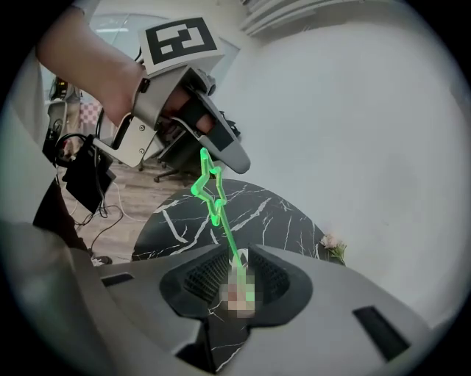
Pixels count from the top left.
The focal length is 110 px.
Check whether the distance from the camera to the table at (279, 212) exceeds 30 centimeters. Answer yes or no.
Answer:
yes
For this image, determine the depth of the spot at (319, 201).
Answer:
61.3 centimeters
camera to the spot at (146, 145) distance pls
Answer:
10.0 centimeters
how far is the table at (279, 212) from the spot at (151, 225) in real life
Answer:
54.3 centimeters
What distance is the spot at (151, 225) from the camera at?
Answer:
21.1 centimeters
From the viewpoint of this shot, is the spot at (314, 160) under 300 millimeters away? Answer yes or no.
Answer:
no
